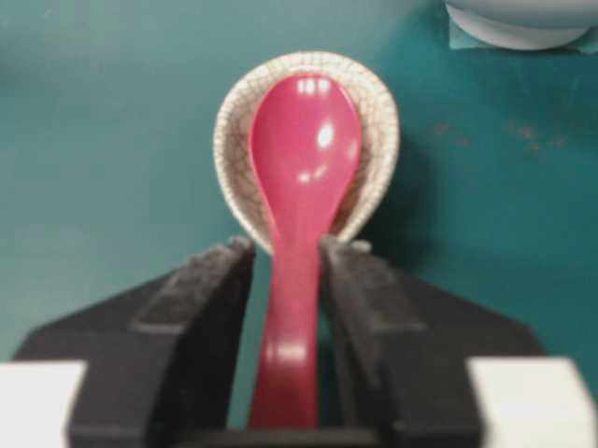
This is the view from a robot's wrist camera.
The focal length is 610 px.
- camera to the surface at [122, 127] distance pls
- About 25.3 centimetres.
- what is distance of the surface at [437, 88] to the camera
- About 25.0 centimetres.
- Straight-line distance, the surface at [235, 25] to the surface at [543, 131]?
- About 14.5 centimetres.
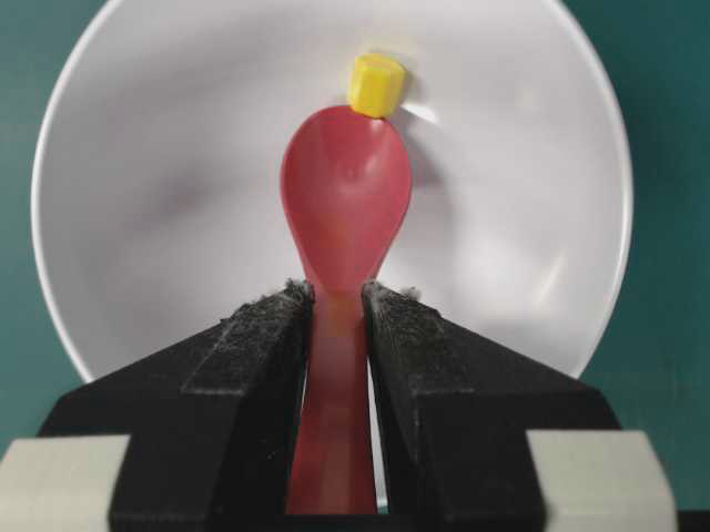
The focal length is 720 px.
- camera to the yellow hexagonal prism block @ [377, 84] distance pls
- About 20.8 centimetres.
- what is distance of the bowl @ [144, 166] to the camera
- About 21.4 centimetres.
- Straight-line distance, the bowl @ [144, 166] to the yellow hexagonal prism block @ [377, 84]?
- About 7.3 centimetres.
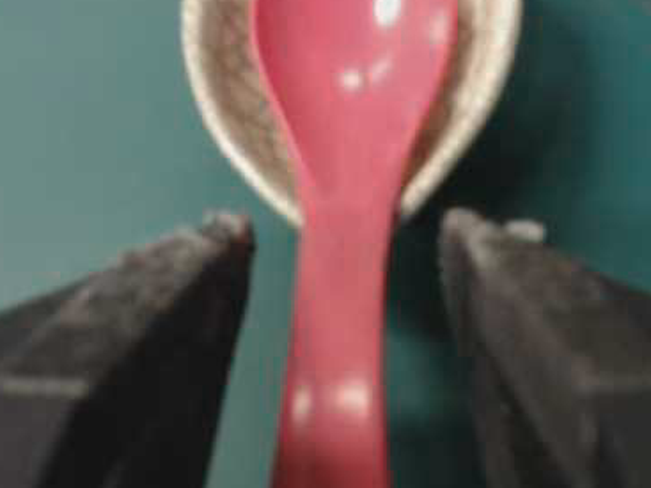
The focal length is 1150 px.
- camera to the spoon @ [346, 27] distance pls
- About 21.5 centimetres.
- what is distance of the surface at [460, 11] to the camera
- About 21.9 centimetres.
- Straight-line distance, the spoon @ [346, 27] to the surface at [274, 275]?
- About 4.8 centimetres.
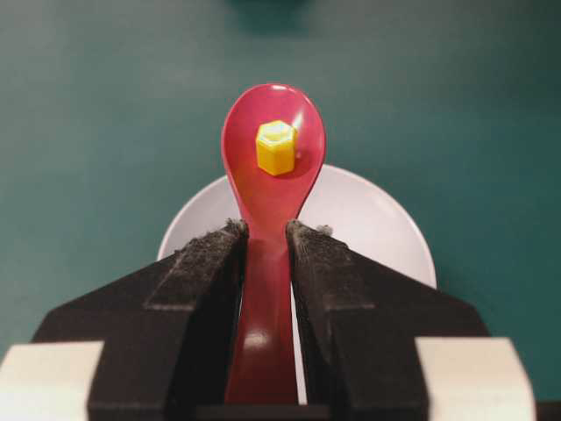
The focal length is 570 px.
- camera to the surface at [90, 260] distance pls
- About 39.0 centimetres.
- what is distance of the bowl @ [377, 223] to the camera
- About 35.5 centimetres.
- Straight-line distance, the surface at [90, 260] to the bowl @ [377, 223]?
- About 19.5 centimetres.
